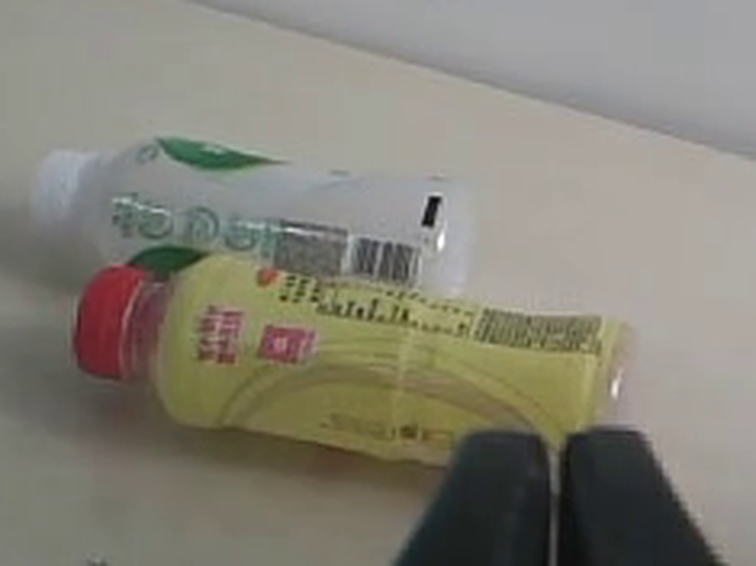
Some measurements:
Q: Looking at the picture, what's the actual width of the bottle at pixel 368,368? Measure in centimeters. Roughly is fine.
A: 6 centimeters wide.
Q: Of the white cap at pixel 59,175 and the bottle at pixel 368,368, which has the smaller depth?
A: The closer one is the bottle.
